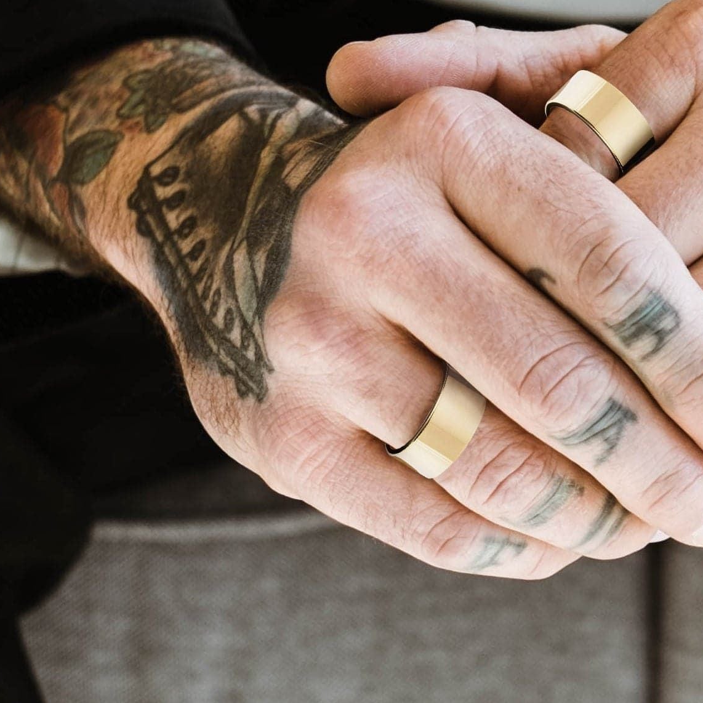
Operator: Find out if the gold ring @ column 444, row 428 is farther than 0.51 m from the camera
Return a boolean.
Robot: false
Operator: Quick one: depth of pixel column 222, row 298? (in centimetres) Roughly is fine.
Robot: 36 cm, roughly.
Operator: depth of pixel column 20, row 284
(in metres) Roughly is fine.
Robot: About 0.44 m from the camera.
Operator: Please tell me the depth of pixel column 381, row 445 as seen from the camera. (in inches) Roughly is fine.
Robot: 14 in or so.
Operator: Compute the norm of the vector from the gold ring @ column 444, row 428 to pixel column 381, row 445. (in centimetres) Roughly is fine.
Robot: roughly 2 cm
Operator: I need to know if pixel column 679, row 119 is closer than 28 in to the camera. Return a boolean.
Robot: true
